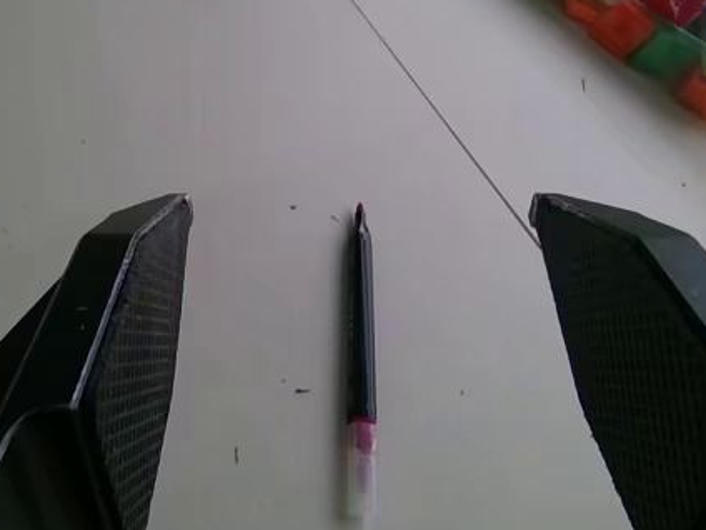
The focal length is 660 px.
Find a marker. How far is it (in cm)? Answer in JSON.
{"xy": [362, 415], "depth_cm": 23.5}
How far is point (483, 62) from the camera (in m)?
0.433
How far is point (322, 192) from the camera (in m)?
0.307
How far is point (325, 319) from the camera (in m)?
0.267
